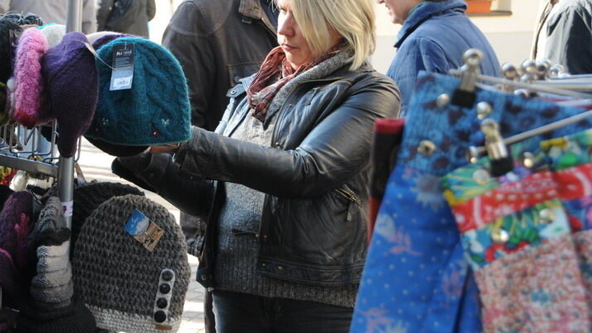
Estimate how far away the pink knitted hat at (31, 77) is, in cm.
201.8
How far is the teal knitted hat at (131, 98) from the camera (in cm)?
204.5
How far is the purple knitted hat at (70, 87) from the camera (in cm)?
199.7
